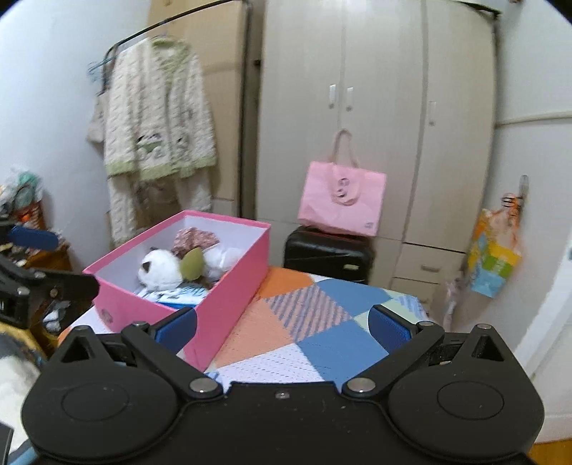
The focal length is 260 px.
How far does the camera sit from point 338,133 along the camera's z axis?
40.11 inches

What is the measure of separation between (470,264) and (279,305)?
782 millimetres

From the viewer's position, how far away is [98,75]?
0.904 meters

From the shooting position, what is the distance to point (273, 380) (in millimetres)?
321

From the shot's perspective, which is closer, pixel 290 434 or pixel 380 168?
pixel 290 434

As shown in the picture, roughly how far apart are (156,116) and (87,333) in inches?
43.93

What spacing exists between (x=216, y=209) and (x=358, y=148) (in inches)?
32.84

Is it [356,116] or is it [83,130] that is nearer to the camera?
[356,116]

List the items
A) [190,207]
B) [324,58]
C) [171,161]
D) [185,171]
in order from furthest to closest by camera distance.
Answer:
[190,207] → [185,171] → [171,161] → [324,58]

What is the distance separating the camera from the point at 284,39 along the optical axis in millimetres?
896

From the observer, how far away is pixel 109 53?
3.181ft

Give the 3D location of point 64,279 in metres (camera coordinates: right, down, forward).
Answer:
(-0.131, 0.019, 0.121)

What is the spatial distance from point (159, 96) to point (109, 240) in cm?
104.6

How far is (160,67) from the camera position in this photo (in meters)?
0.854

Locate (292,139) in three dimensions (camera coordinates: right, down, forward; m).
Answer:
(0.049, -0.469, 1.082)

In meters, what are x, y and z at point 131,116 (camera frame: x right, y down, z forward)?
(-0.581, -0.513, 0.823)

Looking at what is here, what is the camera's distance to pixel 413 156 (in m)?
0.968

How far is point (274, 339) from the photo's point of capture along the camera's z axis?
391 millimetres

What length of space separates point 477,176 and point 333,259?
76.5cm

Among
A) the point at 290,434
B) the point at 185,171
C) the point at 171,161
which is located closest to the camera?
the point at 290,434

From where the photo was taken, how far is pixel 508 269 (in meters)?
0.610

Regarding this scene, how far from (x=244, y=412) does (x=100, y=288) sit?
35.1cm

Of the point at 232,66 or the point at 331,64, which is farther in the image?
the point at 232,66
